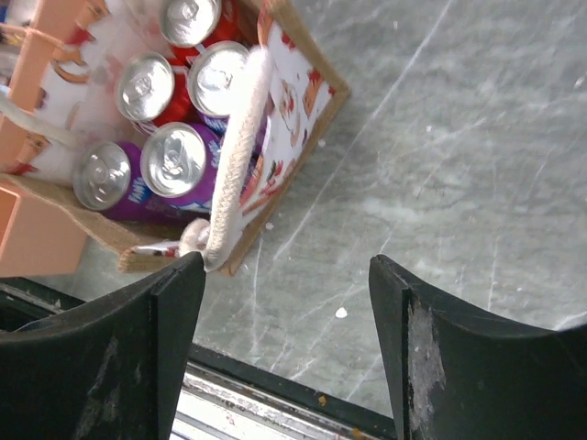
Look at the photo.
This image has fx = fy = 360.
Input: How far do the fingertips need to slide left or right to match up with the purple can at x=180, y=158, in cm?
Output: left 8.3cm
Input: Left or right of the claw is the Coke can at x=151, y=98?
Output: left
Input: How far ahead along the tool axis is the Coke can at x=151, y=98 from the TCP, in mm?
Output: 158mm
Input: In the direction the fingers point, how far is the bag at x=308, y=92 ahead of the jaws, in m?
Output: 0.177m
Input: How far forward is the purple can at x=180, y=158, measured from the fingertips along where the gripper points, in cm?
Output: 11.3cm
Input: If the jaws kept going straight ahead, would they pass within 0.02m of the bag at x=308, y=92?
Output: no
